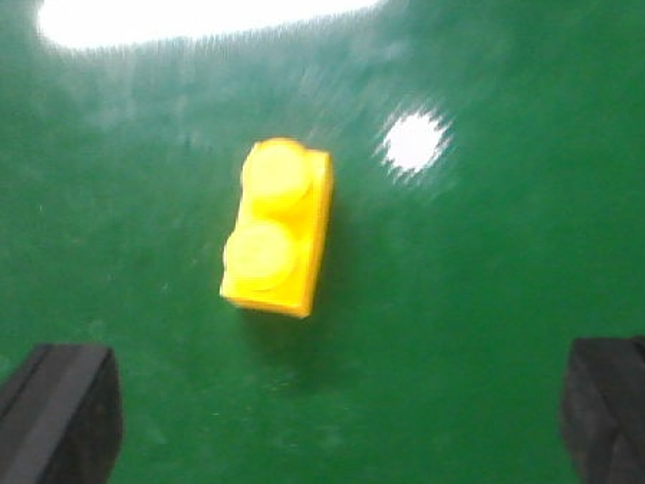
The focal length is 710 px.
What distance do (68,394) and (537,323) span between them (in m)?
0.230

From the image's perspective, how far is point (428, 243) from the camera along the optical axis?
0.992 feet

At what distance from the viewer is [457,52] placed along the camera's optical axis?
1.042ft

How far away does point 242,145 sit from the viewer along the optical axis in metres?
0.316

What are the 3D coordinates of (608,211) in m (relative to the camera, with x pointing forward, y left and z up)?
(0.299, -0.121, 0.013)

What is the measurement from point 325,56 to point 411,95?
4.4cm

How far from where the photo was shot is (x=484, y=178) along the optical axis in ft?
1.003

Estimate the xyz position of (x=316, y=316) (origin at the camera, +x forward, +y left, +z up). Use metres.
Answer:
(0.300, 0.002, -0.031)

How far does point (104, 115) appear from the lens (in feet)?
1.063

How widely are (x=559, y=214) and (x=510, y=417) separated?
86 mm

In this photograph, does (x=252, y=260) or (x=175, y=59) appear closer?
(x=252, y=260)

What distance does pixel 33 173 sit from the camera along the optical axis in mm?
321

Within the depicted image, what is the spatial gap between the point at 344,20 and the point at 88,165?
0.133 m

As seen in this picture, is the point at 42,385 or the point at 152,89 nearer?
the point at 42,385

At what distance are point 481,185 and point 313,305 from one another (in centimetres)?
8.9

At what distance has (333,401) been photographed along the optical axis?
29.3cm

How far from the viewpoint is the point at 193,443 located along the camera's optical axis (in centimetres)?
29.5

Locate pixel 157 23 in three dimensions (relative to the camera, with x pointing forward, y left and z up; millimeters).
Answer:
(331, 77, 103)

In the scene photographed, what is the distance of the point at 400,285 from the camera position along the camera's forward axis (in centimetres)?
30.0

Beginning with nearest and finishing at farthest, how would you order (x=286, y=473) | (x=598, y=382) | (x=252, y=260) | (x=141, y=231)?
1. (x=598, y=382)
2. (x=252, y=260)
3. (x=286, y=473)
4. (x=141, y=231)

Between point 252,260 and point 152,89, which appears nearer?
point 252,260

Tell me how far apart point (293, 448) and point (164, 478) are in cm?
5.3

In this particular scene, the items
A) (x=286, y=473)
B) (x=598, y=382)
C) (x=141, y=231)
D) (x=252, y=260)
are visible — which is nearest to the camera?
(x=598, y=382)
